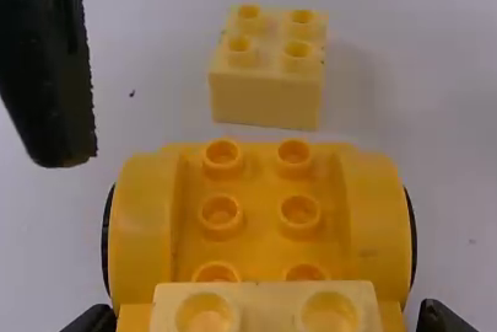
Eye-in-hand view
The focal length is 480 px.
toward the light yellow block seen at (266, 94), the camera-relative depth direction for the yellow block car: farther
Sliding the light yellow block seen at (266, 94) over to the yellow block car would move it in the image in this vertical direction: down.
